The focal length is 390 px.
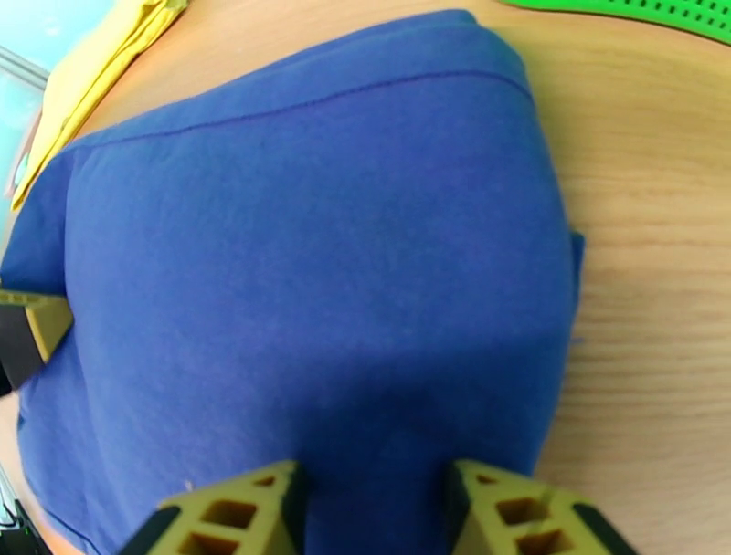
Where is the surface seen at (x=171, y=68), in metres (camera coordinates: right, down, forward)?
(-0.148, -0.159, 0.211)

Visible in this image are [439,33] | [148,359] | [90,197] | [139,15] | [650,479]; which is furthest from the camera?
[139,15]

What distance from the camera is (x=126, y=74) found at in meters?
0.250

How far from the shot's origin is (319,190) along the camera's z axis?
11.3 cm

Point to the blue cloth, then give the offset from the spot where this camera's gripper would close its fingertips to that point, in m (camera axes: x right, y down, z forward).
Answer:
[301, 274], offset (-0.024, -0.053, 0.021)

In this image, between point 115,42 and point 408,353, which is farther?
point 115,42

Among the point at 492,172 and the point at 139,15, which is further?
the point at 139,15

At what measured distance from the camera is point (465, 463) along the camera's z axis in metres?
0.084

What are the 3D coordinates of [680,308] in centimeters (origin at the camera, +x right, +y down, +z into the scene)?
(9.4, 0.7, 8.8)

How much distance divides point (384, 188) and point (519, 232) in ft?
0.129

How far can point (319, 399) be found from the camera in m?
0.105

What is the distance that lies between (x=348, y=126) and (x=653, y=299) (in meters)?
0.109

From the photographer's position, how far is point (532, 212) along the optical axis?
3.70 inches

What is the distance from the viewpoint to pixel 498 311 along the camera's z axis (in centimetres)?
9.4

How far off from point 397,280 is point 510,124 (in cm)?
5.5

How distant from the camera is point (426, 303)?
0.099 m

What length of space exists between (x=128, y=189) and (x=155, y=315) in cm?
6.5

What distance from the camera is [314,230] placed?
0.112 m
